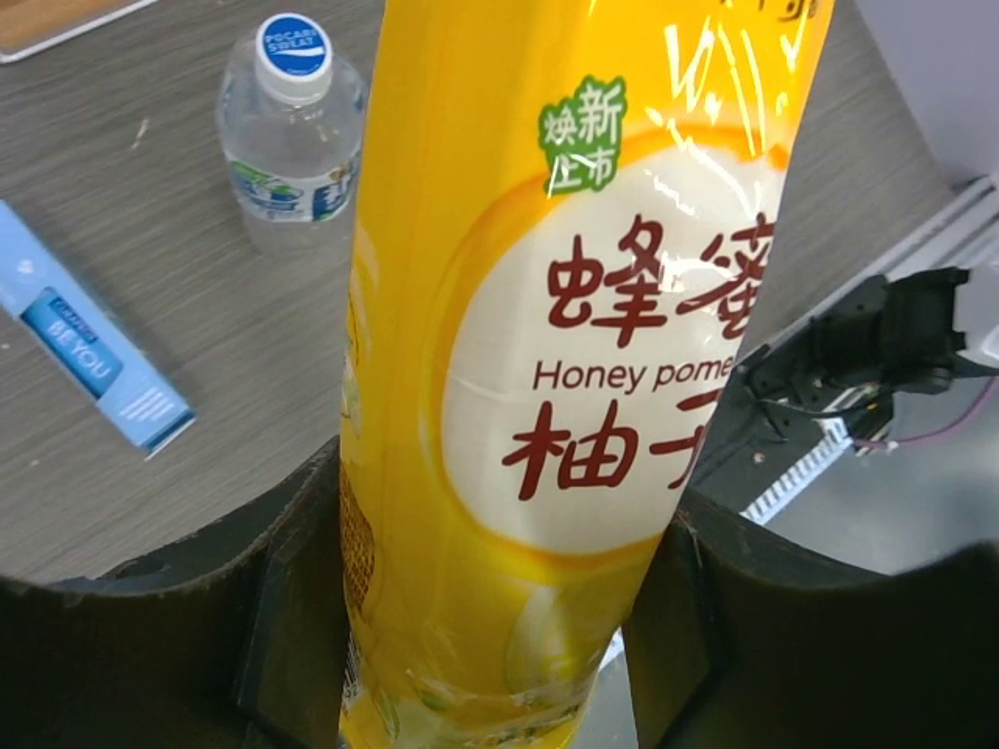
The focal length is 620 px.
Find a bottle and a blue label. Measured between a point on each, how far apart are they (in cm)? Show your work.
Bottle: pixel (289, 116), depth: about 26.2 cm
Blue label: pixel (292, 42), depth: about 24.4 cm
Offset across the image: about 2.3 cm
Depth offset = 26.2 - 24.4 = 1.8 cm
Distance = sqrt(offset across the image^2 + depth offset^2) = sqrt(2.3^2 + 1.8^2) = 2.9 cm
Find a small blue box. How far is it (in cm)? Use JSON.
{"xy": [42, 297], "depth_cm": 35.3}
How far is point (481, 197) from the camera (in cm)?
6.1
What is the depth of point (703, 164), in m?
0.06
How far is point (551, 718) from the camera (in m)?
0.11
